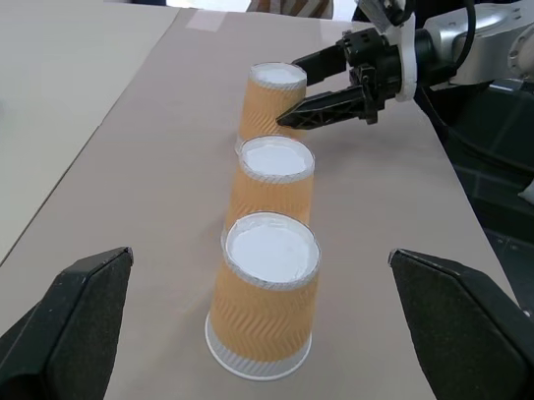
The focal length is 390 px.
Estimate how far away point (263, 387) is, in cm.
23.2
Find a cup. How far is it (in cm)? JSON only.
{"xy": [260, 319], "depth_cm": 19.8}
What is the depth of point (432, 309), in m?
0.084
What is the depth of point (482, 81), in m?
0.355
